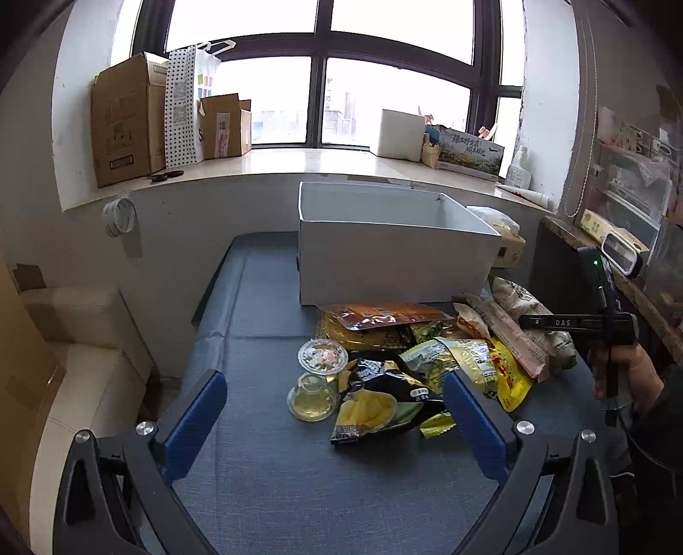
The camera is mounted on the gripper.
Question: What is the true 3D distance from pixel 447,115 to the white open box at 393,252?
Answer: About 1038 millimetres.

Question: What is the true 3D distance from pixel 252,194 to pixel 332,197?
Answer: About 165 millimetres.

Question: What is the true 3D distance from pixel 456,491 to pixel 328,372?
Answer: About 166 millimetres.

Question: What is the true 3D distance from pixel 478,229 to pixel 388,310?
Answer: About 234 millimetres.

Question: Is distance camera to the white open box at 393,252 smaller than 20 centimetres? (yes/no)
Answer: no

